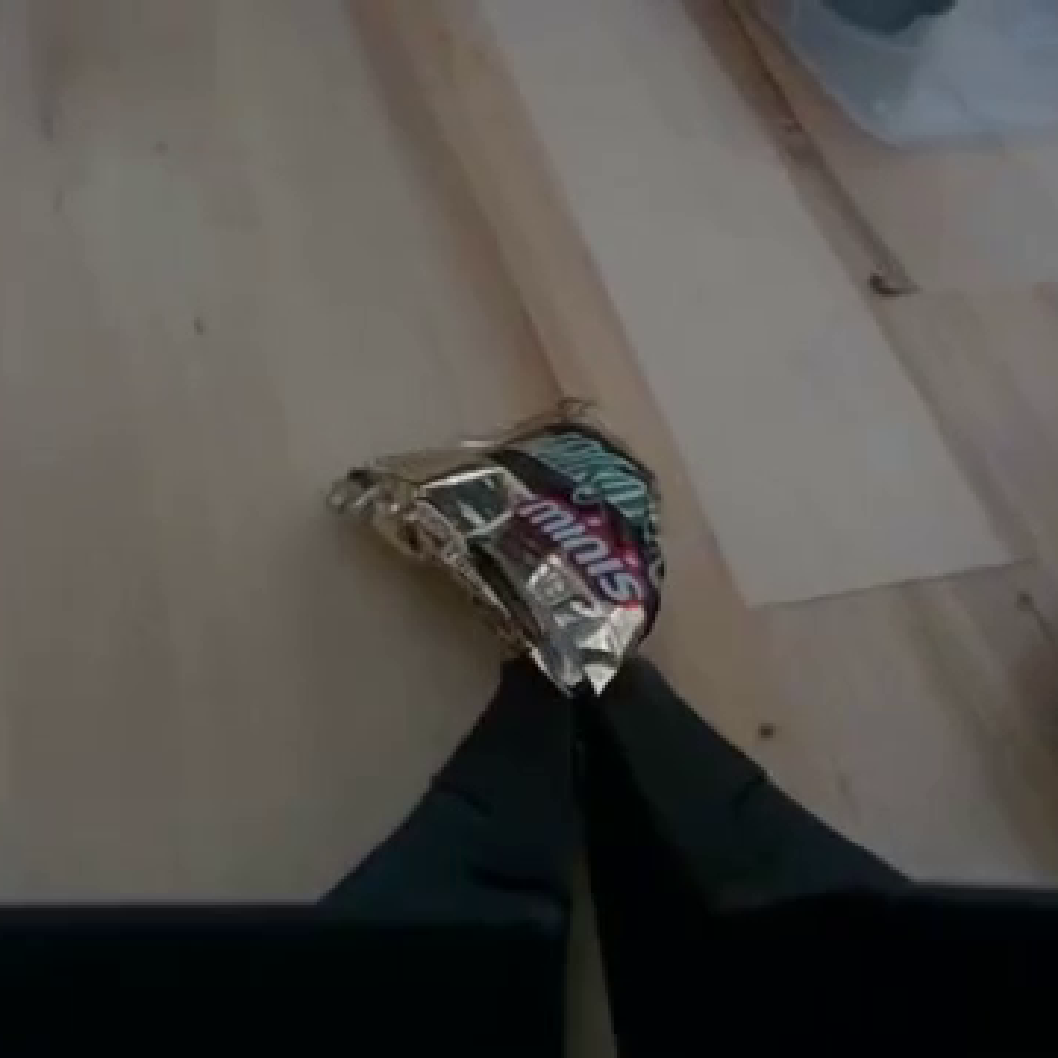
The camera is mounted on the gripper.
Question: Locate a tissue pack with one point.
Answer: can't see any tissue pack

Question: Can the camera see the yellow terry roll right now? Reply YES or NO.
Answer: NO

